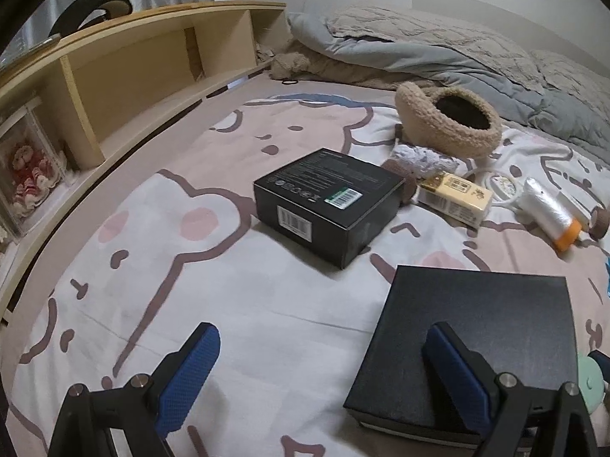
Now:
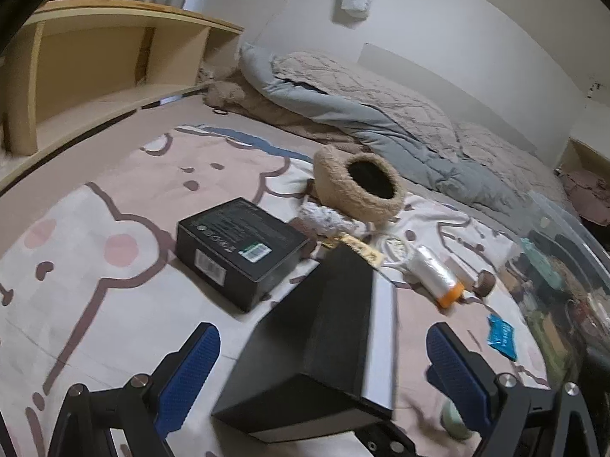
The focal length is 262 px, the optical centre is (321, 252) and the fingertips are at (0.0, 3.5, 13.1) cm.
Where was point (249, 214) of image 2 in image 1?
[334, 162]
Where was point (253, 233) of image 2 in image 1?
[339, 179]
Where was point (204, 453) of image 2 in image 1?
[280, 437]
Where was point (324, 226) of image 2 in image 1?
[422, 167]
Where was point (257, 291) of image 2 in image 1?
[350, 241]
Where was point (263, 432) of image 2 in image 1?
[355, 413]
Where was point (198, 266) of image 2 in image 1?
[282, 224]
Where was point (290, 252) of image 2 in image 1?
[385, 195]
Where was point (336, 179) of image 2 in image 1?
[424, 114]
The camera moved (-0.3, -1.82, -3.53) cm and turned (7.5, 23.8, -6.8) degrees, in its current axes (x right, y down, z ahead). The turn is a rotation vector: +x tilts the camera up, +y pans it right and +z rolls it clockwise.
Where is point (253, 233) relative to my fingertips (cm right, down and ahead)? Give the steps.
In image 1: (339, 179)
Lens distortion: small
Without the rotation = (339, 179) rotated by (-7.5, -23.8, 6.8) degrees = (235, 208)
Parallax in y = 208 - 233 = -25 px
Pixels from centre = 208 - 252 = -44 px
Depth = (focal length * move down - pixels from centre * move ahead) / parallax = (262 * (-1.82) - (-44) * (-3.53)) / (-25) = (-476.84 - 155.32) / (-25) = -632.16 / (-25) = 25.3 cm
Right of the camera = (x - centre x) * depth / focal length = (253 - 321) * 25.3 / 262 = -6.6 cm
Down from the camera = (y - centre y) * depth / focal length = (233 - 252) * 25.3 / 262 = -1.8 cm
Offset = (right, down, depth) - fingertips = (-6.6, -1.8, 25.3) - (0.0, 3.5, 13.1) = (-6.6, -5.3, 12.2) cm
Between the fingers? no
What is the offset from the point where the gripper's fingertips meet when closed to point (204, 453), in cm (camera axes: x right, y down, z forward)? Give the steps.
In image 1: (280, 437)
Lens distortion: too large to triangulate
Estimated depth: about 11.8 cm
Right of the camera: about -7.5 cm
Down from the camera: about 12.9 cm
Offset = (right, down, depth) - fingertips = (-7.5, 12.9, 11.8) - (0.0, 3.5, 13.1) = (-7.5, 9.4, -1.3) cm
Between the fingers? no
